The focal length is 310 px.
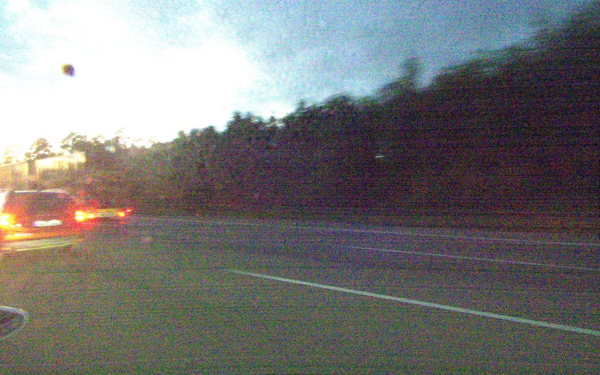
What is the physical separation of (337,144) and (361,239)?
26.6 m

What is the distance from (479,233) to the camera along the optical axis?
40.0 feet

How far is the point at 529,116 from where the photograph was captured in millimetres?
32847

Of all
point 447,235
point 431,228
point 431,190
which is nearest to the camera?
point 447,235

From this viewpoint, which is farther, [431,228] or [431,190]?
[431,190]

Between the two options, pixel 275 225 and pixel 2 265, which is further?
pixel 275 225

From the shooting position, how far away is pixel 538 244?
372 inches

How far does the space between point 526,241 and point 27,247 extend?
526 inches

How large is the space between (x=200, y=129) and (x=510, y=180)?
57.5 metres

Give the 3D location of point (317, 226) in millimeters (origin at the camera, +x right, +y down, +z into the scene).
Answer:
(846, 1569, 15172)

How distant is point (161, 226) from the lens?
15296 millimetres

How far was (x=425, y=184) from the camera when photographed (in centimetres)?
2555

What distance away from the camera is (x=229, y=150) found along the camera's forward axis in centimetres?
5182

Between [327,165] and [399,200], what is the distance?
998 centimetres

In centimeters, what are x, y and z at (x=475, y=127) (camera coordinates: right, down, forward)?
(1555, -560, 2729)

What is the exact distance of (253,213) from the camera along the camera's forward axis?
23.2m

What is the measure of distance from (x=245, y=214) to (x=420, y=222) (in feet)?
42.7

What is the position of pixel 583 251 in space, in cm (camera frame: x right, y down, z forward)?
(764, 151, 828)

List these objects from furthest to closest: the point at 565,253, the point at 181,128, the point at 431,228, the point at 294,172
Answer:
1. the point at 181,128
2. the point at 294,172
3. the point at 431,228
4. the point at 565,253

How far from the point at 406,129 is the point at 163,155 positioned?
136 feet

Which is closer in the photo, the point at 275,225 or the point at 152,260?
the point at 152,260

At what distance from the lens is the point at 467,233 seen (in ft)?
39.7

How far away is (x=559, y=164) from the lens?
109ft
